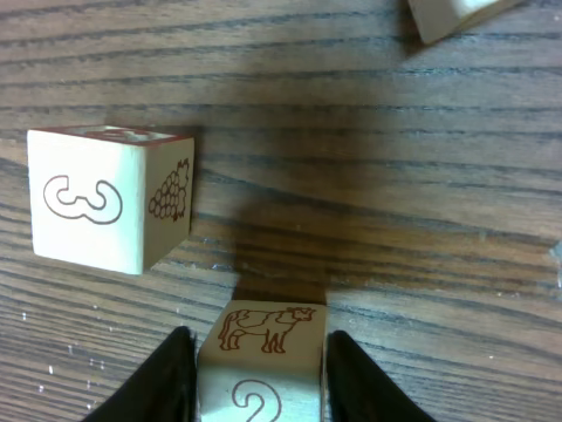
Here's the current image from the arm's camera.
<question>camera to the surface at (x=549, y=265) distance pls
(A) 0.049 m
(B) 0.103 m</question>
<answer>B</answer>
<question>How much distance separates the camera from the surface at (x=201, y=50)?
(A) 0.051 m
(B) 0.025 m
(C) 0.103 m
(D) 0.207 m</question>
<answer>C</answer>
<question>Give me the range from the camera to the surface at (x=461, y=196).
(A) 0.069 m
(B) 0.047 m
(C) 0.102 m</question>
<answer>C</answer>
